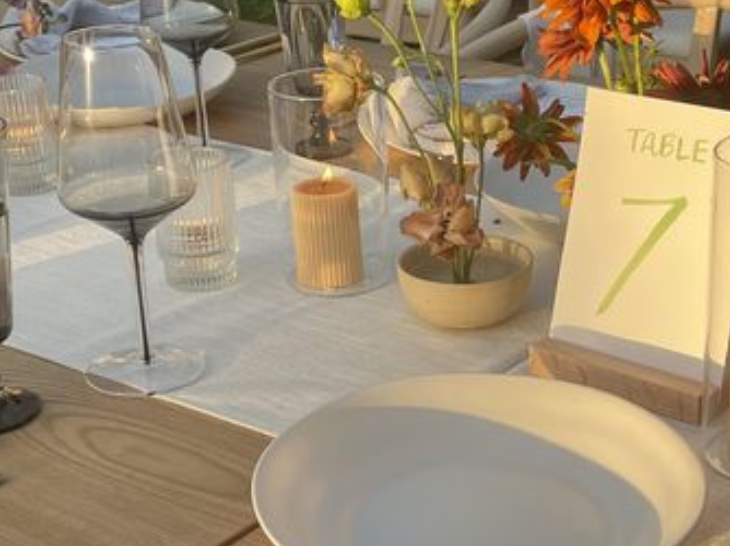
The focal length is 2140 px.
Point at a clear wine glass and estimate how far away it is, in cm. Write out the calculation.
Pixel: (125, 173)
Opposite edges: (108, 25), (151, 392)
Span in pixels = √((151 − 108)² + (392 − 25)²) = 370 px
Physical span ≈ 20.1 cm
Distance from the camera = focal length × physical span / span in pixels = 2140 × 20.1 / 370 = 116.3 cm
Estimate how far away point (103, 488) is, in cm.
109.3
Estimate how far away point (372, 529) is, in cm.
102.9
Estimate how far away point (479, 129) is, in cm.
126.0
